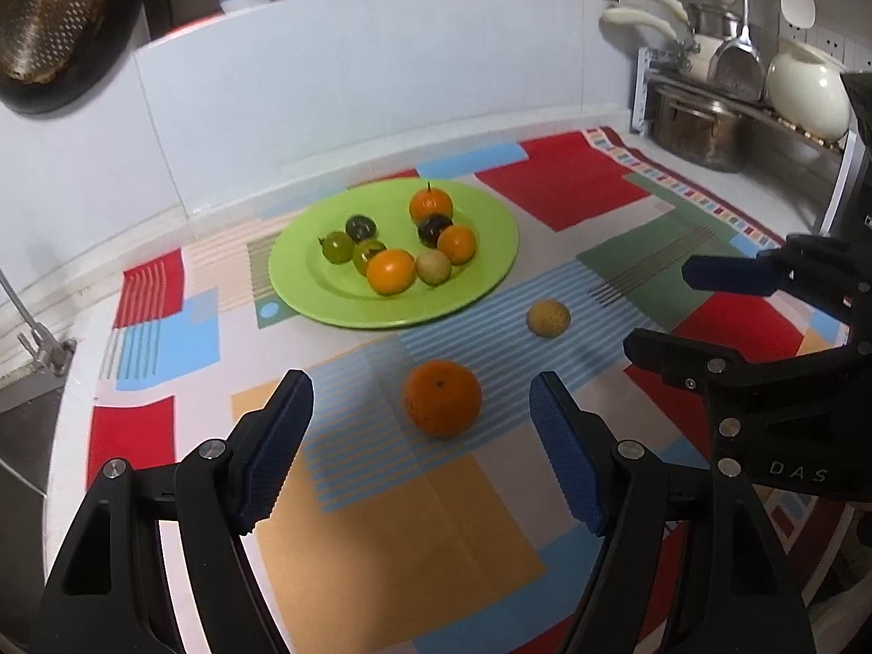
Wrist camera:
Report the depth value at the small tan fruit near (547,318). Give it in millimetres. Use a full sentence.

Looking through the camera, the small tan fruit near (547,318) is about 229 millimetres away.

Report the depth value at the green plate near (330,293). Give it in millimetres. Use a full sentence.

Looking through the camera, the green plate near (330,293) is about 282 millimetres away.

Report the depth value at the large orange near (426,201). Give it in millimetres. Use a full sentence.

Looking through the camera, the large orange near (426,201) is about 334 millimetres away.

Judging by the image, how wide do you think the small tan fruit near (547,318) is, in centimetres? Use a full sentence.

The physical width of the small tan fruit near (547,318) comes out to 2.7 centimetres.

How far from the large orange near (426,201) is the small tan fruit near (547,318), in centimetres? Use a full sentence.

The actual distance between the small tan fruit near (547,318) and the large orange near (426,201) is close to 16.2 centimetres.

